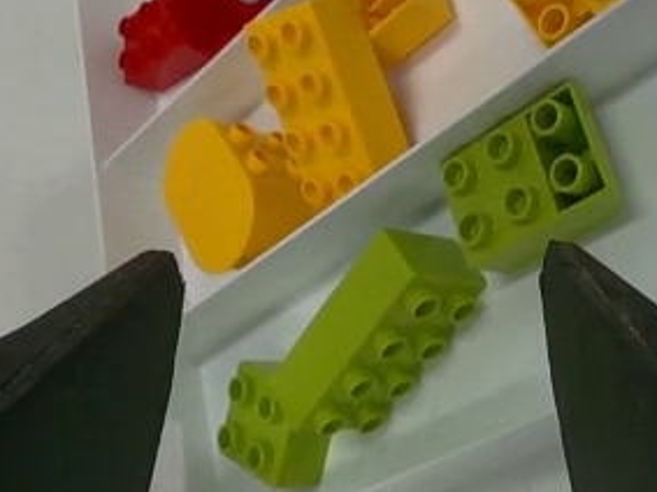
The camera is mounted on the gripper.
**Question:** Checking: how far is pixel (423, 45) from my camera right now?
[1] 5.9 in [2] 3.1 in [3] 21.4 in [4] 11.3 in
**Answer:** 4

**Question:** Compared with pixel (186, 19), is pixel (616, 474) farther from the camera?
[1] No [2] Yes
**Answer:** 1

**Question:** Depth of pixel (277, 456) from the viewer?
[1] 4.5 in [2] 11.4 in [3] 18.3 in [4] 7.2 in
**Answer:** 2

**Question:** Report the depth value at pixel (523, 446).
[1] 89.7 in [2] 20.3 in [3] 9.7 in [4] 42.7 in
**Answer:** 3

